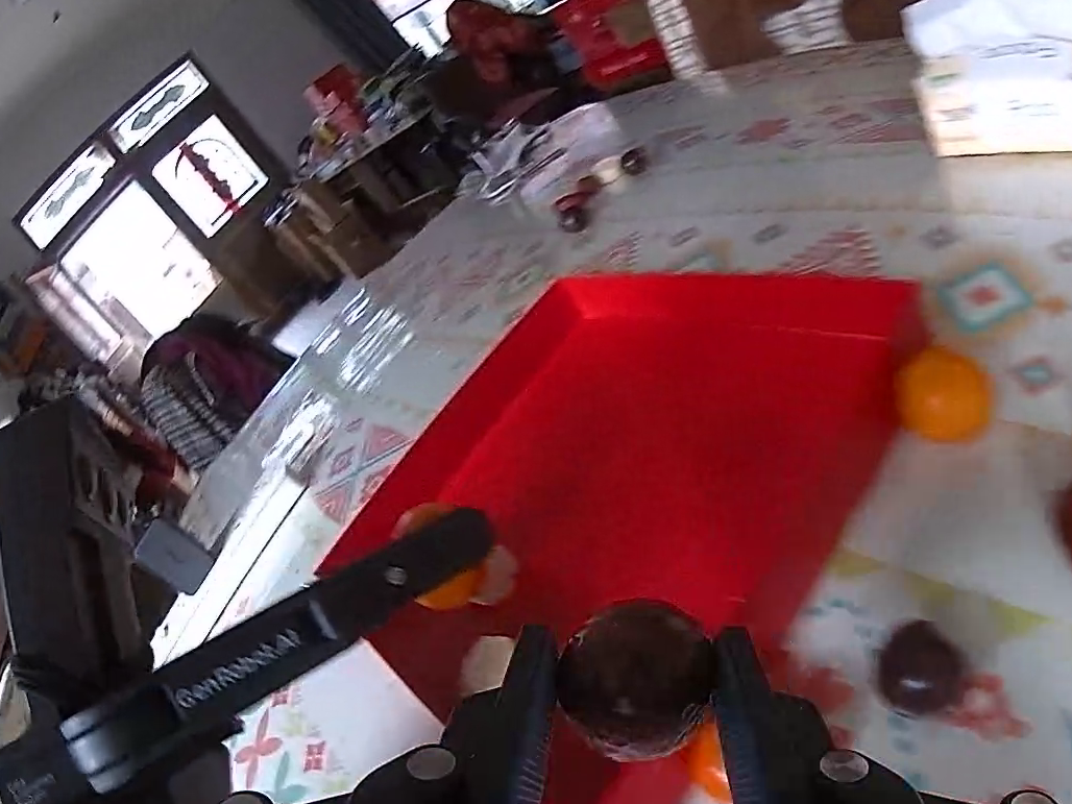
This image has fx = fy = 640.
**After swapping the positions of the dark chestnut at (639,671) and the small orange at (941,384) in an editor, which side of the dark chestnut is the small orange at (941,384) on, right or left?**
left

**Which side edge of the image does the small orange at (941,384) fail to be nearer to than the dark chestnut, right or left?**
left

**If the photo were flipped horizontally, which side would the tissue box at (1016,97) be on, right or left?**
left

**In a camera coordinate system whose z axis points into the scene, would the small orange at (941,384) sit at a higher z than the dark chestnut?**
yes

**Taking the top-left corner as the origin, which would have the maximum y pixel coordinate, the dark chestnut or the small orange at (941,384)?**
the dark chestnut

